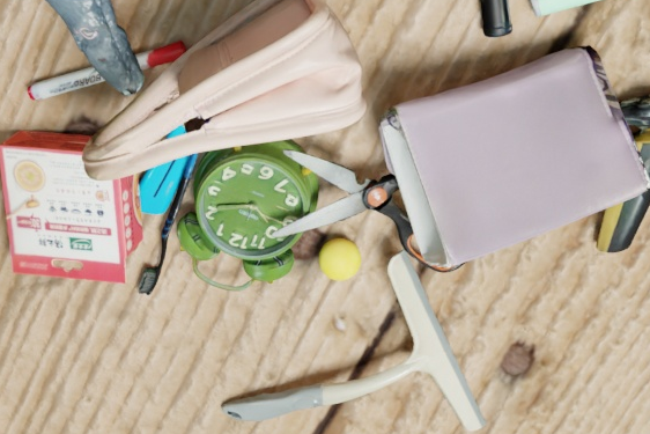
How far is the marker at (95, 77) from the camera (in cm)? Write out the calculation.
Edges: (28, 94), (187, 49)
Real size across the line of sight: about 14.6 cm
Apparent size = sqrt((187 - 28)^2 + (94 - 49)^2) = 165 px
Focal length: about 1060 px
Distance from the camera = focal length * real size / apparent size = 1060 * 14.6 / 165 = 93.8 cm
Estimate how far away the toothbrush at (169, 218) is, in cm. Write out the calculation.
Edges: (189, 157), (143, 294)
Real size across the line of sight: about 13.5 cm
Apparent size = sqrt((189 - 143)^2 + (294 - 157)^2) = 145 px
Distance from the camera = focal length * real size / apparent size = 1060 * 13.5 / 145 = 98.7 cm
